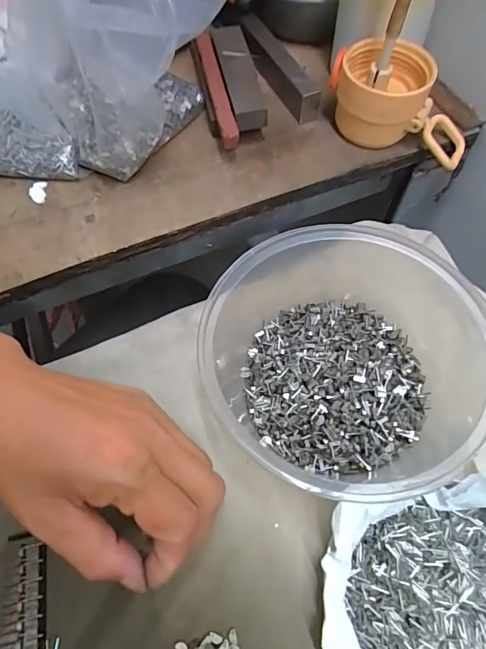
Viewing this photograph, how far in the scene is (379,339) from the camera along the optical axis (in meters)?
0.253

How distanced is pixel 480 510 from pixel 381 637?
0.270 ft

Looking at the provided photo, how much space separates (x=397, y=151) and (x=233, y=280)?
0.622 feet

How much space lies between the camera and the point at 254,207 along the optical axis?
11.94 inches

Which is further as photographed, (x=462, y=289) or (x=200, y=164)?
(x=200, y=164)

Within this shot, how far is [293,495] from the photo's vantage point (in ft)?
0.759

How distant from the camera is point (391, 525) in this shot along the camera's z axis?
225 mm

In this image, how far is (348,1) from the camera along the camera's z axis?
1.029 feet

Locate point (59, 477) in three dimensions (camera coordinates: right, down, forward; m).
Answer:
(-0.070, 0.058, 0.160)

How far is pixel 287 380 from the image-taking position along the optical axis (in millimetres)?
244

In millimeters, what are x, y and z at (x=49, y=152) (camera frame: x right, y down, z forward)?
(-140, -124, 302)

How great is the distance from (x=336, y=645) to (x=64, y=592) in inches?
5.29

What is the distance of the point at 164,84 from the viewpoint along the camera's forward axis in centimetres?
32.3

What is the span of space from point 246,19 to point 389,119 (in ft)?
0.531

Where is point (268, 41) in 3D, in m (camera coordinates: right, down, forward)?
(0.021, -0.229, 0.340)

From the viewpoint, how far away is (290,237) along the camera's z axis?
22.9cm

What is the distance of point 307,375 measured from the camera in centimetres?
24.0

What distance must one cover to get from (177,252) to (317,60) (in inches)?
8.53

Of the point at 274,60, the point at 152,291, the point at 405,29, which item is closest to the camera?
the point at 405,29

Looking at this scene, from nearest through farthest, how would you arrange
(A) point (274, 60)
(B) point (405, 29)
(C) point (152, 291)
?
(B) point (405, 29)
(A) point (274, 60)
(C) point (152, 291)

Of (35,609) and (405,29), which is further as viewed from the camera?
(405,29)

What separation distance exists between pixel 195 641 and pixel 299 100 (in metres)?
0.350
